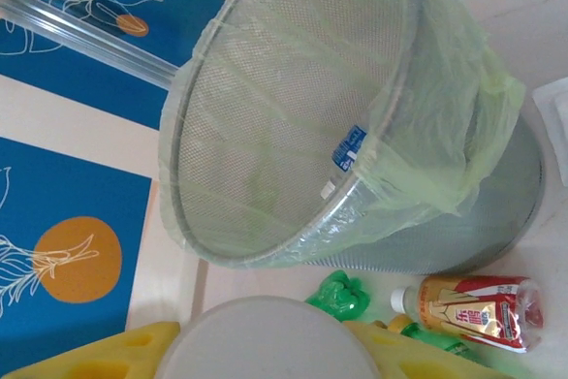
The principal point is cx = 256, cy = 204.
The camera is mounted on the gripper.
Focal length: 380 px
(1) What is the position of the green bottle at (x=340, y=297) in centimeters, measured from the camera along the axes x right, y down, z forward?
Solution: [10.4, 11.3, 46.6]
